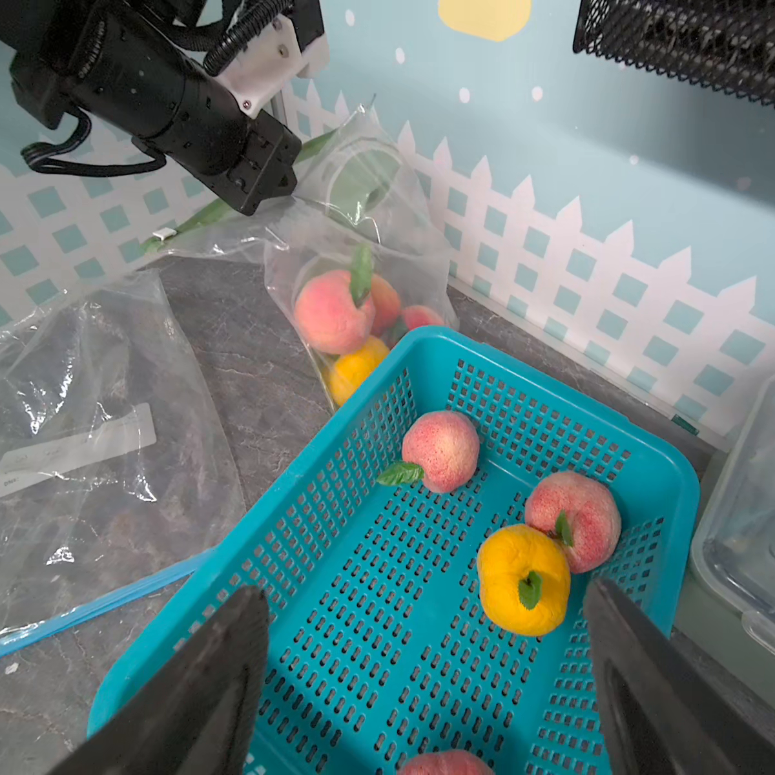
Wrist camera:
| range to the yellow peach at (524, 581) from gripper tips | 25.8 centimeters. |
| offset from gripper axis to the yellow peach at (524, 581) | 7.3 centimeters right, 18.6 centimeters down. |
